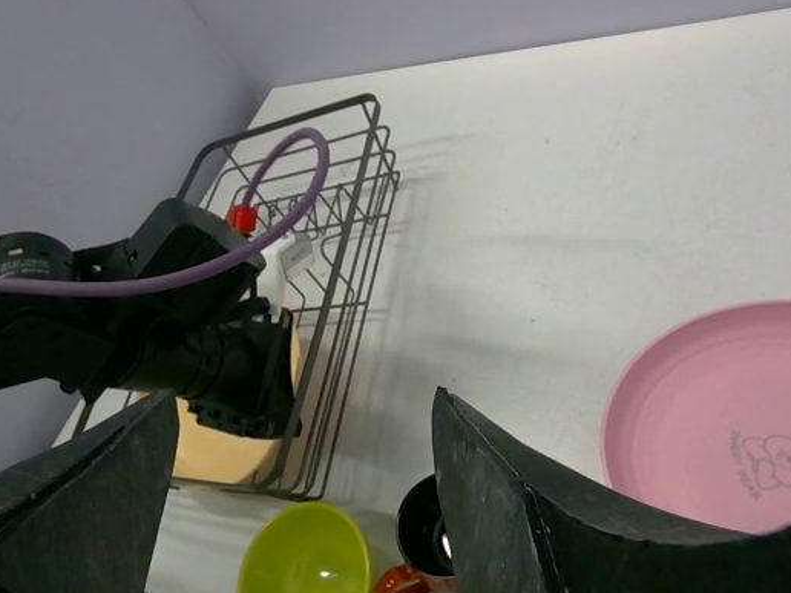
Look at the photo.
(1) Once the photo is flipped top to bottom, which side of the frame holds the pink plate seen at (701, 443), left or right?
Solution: right
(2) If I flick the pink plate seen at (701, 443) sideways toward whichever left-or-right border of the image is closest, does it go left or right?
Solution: right
